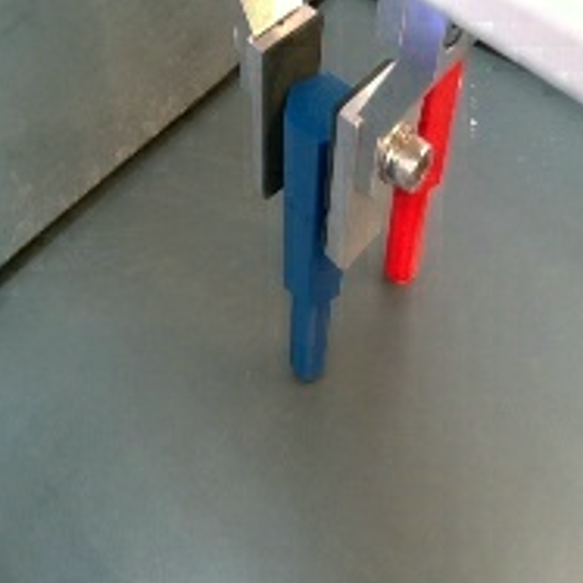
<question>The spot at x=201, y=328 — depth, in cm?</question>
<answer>22.4cm</answer>
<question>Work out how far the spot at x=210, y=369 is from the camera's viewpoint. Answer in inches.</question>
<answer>8.4in</answer>
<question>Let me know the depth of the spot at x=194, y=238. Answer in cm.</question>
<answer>25.2cm</answer>
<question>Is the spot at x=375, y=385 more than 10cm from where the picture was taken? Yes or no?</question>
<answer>yes</answer>
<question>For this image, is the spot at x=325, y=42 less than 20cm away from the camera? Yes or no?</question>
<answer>no</answer>
